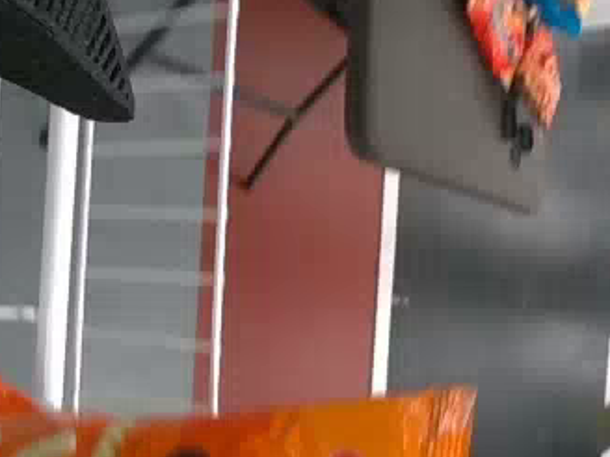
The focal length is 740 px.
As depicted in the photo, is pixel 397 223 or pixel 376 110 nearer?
pixel 376 110

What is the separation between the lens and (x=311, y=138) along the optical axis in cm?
217.7

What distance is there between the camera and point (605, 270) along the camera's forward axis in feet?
15.916

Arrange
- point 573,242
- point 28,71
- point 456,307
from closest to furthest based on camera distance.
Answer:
point 28,71 → point 456,307 → point 573,242

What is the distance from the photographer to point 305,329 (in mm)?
2156

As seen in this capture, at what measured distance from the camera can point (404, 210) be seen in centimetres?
266.3

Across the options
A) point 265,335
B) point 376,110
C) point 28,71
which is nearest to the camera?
point 28,71

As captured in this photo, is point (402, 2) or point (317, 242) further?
point (317, 242)

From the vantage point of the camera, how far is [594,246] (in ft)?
15.073

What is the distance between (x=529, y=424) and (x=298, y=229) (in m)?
2.281

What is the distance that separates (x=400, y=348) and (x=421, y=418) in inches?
98.48

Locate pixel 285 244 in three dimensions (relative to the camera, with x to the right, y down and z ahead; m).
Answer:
(-0.049, 0.047, 2.087)

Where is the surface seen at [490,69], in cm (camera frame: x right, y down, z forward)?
(31.5, -27.1, 124.4)

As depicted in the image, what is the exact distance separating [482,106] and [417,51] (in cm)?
23.5

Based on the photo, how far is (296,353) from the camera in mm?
2124

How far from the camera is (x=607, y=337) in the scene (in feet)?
16.024

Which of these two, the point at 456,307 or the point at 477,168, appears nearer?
the point at 477,168

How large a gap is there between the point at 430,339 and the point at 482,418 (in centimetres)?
69.3

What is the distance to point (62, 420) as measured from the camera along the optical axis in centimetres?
26.9

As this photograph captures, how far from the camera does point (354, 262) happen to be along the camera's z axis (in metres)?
2.350

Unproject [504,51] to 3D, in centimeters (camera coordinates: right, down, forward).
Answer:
(33.3, -29.7, 121.9)

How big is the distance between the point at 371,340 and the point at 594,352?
2.831 m

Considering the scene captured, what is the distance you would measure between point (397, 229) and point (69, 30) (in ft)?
8.240
